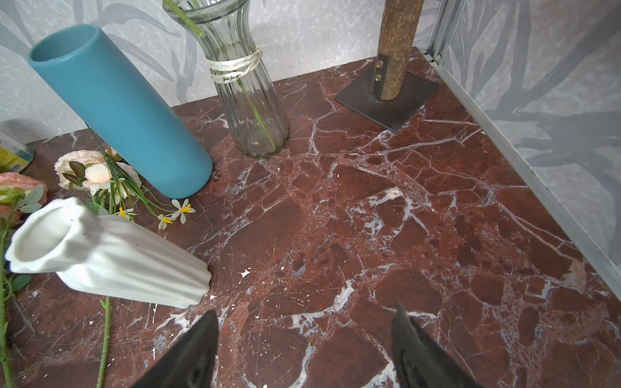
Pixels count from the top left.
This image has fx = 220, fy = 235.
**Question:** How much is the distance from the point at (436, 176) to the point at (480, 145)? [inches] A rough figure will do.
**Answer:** Looks like 4 inches.

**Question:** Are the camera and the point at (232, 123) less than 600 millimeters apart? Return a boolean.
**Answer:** true

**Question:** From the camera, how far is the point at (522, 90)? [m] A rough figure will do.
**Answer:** Estimated at 0.36 meters.

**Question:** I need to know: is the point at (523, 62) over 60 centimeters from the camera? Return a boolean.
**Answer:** false

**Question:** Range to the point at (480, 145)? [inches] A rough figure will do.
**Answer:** Approximately 14 inches.

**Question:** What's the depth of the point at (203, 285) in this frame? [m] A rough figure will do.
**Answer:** I'd say 0.28 meters.

